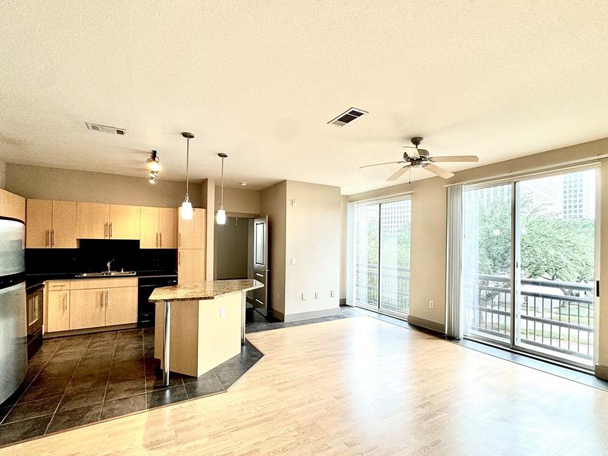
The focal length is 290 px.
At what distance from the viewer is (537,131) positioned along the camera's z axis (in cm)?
328

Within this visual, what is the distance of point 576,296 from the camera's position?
12.3ft

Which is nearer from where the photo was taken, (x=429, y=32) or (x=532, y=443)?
(x=429, y=32)

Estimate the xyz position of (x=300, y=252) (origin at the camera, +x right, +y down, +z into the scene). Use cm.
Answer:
(-8, 51, 601)

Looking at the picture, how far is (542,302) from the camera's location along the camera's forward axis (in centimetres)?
406

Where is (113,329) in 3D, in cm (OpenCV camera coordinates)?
(-331, 177, 509)

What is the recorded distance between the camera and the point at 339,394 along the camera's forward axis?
9.61 ft

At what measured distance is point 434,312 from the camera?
532 centimetres

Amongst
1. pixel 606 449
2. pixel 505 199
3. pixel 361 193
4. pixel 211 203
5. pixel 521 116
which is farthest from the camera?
pixel 361 193

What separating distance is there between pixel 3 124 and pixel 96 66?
6.86 ft

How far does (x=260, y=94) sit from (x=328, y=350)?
341 cm

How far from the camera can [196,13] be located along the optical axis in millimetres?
1725

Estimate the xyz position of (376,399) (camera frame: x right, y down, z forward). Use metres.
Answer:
(0.72, 1.72, 2.83)

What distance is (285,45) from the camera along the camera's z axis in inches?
77.6

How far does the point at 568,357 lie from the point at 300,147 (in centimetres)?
453

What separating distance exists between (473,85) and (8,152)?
5.97 meters

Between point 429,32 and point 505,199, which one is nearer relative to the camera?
point 429,32

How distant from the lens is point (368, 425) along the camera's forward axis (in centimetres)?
241

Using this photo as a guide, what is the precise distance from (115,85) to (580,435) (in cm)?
474

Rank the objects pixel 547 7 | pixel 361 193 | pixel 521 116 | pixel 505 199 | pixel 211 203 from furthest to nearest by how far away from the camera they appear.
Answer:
pixel 361 193 > pixel 211 203 > pixel 505 199 > pixel 521 116 > pixel 547 7

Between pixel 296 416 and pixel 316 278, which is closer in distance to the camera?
pixel 296 416

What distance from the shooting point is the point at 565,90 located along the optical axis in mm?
2406

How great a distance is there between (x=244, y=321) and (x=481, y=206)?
4.31 m
